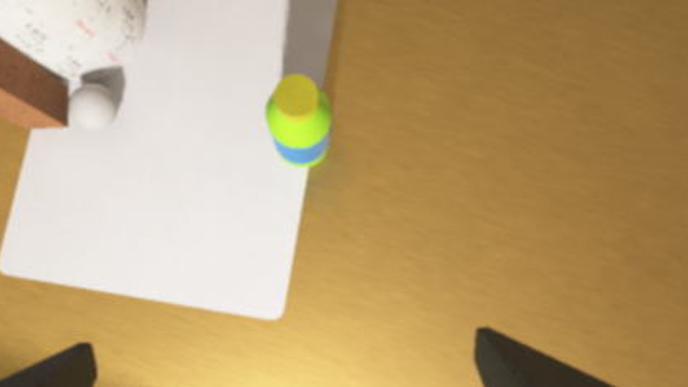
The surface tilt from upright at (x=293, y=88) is 90 deg.
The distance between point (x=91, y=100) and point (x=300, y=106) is 20.1 cm.
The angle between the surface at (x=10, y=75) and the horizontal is 90 deg.
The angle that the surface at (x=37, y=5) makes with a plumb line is 1 deg.
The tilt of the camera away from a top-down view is 9 deg.
